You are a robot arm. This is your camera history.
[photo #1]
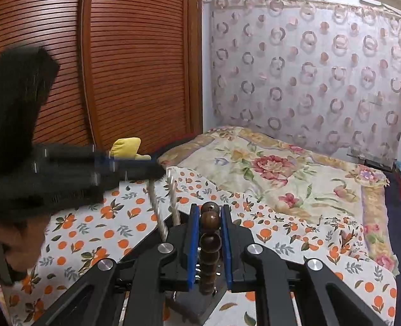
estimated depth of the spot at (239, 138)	133.2 centimeters
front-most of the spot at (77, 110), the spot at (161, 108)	the spot at (77, 110)
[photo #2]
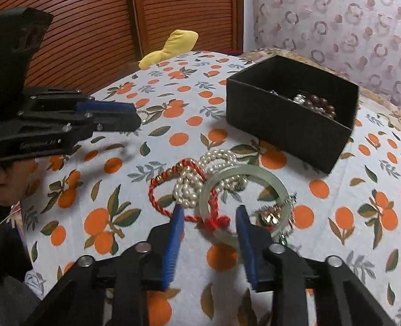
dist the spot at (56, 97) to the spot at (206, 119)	17.1 centimeters
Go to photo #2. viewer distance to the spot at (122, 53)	72.6 centimeters
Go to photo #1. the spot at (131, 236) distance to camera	32.6 centimeters
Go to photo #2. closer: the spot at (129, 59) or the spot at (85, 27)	the spot at (85, 27)
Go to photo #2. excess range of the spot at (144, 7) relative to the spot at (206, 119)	39.3 centimeters
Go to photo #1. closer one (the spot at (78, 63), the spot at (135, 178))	the spot at (135, 178)
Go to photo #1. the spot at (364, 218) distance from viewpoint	61.6 centimeters
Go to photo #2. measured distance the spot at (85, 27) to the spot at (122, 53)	22.7 centimeters
